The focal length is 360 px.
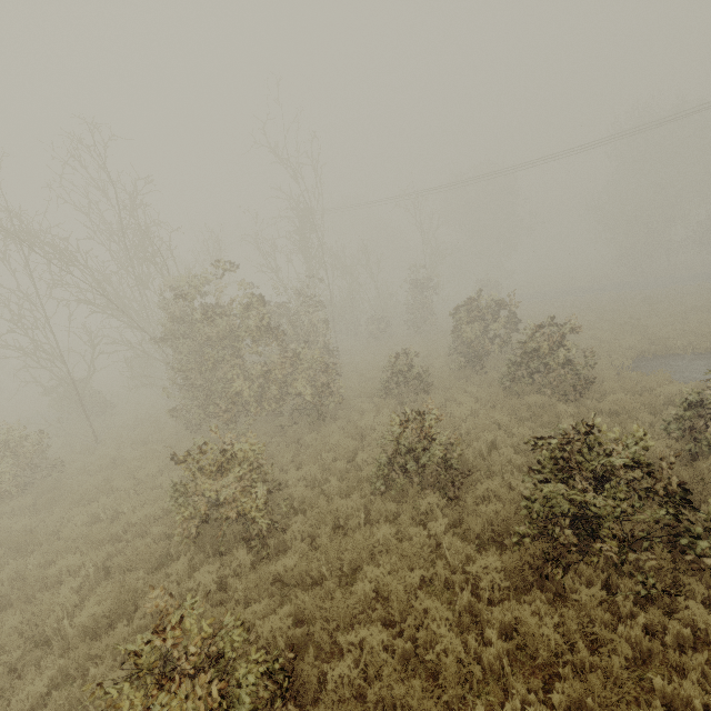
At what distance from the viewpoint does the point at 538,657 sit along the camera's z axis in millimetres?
4828

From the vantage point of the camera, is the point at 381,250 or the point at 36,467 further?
the point at 381,250

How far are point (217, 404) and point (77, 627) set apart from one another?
20.2ft

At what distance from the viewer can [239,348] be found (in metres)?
11.2

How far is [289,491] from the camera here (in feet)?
30.2

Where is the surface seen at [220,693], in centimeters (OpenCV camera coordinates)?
(-132, 331, 348)

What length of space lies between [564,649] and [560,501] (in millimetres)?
1856

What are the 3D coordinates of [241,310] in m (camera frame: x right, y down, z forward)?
(-3.66, -1.44, 11.41)

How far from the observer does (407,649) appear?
508 cm

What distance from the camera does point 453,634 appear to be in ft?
15.3

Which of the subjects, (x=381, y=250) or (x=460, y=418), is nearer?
(x=460, y=418)

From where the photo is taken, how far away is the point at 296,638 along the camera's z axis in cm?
562

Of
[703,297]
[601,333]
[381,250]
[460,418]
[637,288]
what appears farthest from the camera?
[381,250]

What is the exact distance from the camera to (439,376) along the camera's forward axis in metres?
15.9

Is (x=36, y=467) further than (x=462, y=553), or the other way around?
(x=36, y=467)

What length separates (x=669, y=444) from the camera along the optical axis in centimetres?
800

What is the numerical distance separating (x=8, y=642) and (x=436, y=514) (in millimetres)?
7720

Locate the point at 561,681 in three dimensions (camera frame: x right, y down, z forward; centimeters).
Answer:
(249, 394, 430)

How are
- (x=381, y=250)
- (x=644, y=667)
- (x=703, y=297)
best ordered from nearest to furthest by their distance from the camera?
(x=644, y=667), (x=703, y=297), (x=381, y=250)

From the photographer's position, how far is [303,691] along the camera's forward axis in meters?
4.70
